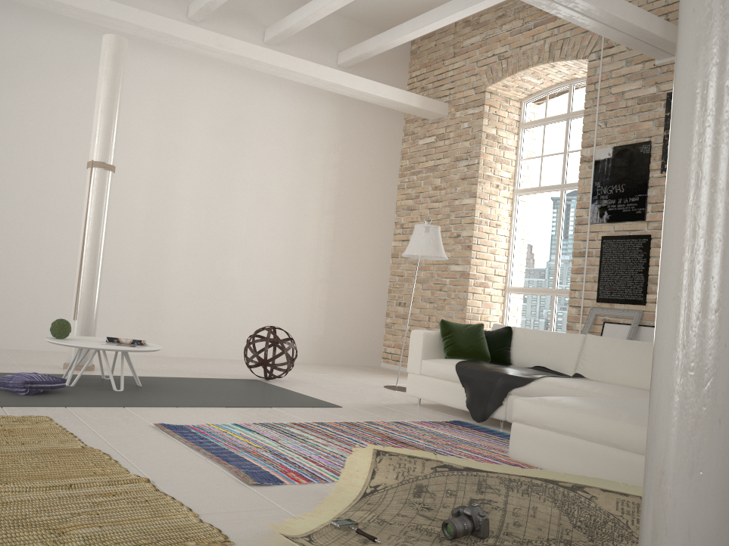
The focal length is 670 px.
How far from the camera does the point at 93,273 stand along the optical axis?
5875 mm

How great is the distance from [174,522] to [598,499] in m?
1.65

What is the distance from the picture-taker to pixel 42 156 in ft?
22.9

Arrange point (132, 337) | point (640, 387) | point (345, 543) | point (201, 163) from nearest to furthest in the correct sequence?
point (345, 543)
point (640, 387)
point (132, 337)
point (201, 163)

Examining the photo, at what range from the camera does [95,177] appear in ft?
19.3

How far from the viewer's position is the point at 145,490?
8.66 feet

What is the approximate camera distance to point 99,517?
2267mm

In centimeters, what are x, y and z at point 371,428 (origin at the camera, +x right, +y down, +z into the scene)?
(4, 107, 469)

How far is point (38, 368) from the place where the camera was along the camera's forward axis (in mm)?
5646

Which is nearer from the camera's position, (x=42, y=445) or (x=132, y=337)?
(x=42, y=445)

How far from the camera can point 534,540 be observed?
2680 millimetres

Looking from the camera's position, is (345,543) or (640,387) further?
(640,387)

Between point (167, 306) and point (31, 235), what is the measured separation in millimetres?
1768

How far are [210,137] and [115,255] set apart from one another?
190 cm

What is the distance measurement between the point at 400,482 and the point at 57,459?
1.54m

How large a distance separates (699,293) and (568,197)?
726cm

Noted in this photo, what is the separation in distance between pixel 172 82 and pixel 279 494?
6248 millimetres

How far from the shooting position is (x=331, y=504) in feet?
9.24

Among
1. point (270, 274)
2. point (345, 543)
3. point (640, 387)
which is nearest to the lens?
point (345, 543)

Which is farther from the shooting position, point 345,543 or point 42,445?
point 42,445

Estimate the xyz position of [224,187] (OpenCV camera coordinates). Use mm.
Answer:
(-1748, -1077, 8297)

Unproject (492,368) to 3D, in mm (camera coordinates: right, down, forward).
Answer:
(996, 756, 5524)

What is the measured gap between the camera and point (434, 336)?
6.17 metres
